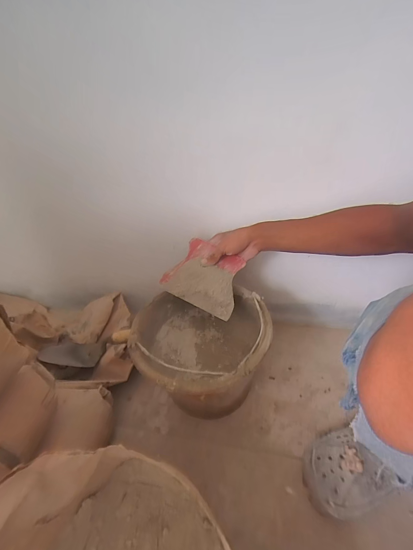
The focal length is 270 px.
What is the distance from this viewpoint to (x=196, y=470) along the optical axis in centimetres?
47.3

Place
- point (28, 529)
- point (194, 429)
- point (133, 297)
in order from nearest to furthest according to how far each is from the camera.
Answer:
1. point (28, 529)
2. point (194, 429)
3. point (133, 297)

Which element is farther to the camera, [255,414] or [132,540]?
[255,414]

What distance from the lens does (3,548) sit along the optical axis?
0.919ft

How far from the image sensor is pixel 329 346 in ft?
2.217

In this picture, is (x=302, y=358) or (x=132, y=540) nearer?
(x=132, y=540)

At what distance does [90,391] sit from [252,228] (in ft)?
1.541

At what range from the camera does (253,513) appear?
16.57 inches

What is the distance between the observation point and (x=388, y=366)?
0.542 feet

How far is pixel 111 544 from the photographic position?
14.92 inches

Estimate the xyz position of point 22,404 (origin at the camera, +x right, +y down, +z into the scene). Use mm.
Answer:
(-268, 189, 390)

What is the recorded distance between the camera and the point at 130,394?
2.094 ft

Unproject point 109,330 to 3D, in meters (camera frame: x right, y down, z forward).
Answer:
(-0.264, 0.152, 0.730)

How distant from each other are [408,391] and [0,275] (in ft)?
3.581

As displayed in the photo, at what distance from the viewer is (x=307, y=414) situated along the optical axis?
546mm

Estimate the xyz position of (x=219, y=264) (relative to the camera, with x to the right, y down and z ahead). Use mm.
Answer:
(28, -22, 580)

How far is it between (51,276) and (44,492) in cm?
74.9

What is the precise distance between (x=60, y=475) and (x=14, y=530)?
0.193 feet

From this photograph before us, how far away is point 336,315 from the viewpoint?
2.258 feet

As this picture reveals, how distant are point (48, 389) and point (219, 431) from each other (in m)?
0.320

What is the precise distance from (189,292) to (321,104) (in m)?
0.382

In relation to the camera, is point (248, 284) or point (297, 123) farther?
point (248, 284)

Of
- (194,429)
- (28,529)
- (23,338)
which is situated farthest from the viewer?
(23,338)
